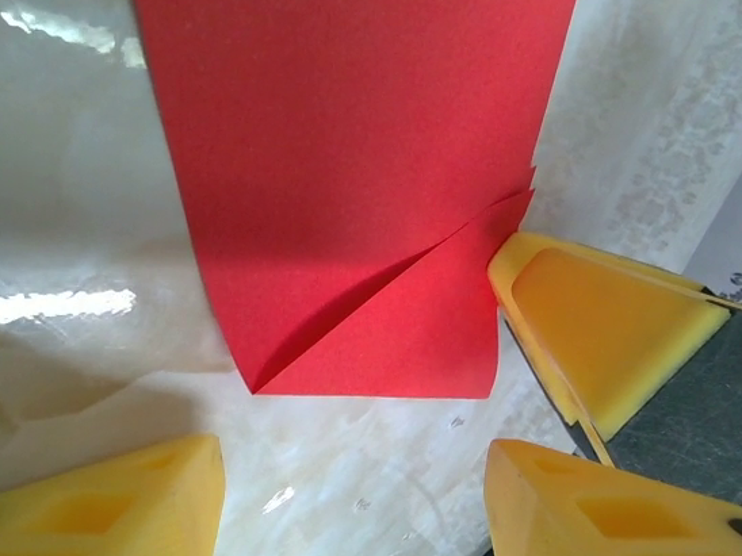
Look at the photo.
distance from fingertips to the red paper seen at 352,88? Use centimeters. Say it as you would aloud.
Six centimetres

